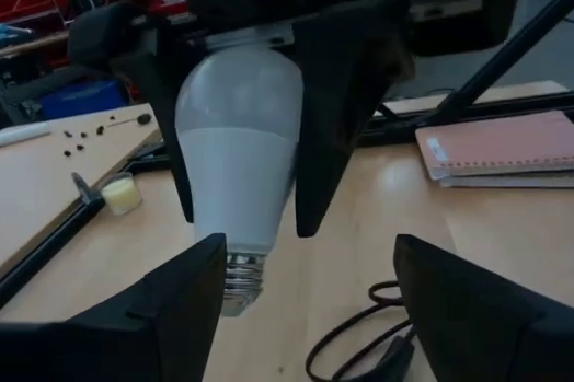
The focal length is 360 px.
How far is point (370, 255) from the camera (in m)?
0.344
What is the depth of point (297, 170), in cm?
14.3
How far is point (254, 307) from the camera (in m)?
0.318
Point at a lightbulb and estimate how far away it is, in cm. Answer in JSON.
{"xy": [238, 152], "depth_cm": 13.1}
